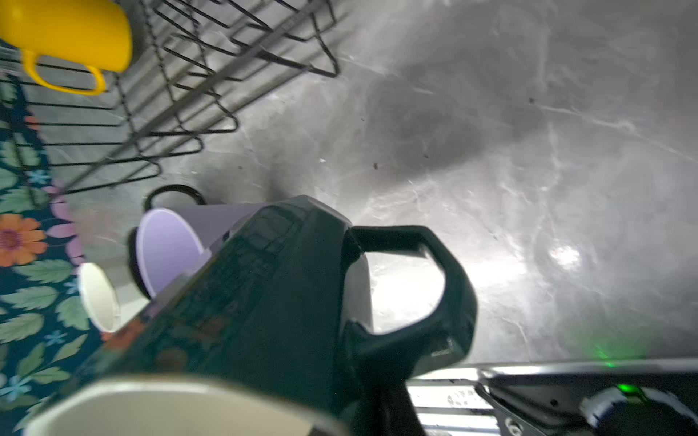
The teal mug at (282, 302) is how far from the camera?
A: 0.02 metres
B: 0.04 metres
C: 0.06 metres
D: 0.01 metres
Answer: C: 0.06 metres
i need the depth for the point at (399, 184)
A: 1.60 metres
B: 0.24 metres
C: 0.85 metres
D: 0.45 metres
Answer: B: 0.24 metres
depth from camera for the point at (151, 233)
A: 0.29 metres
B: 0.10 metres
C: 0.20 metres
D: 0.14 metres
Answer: C: 0.20 metres
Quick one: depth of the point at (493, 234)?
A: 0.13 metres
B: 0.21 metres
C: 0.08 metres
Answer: B: 0.21 metres
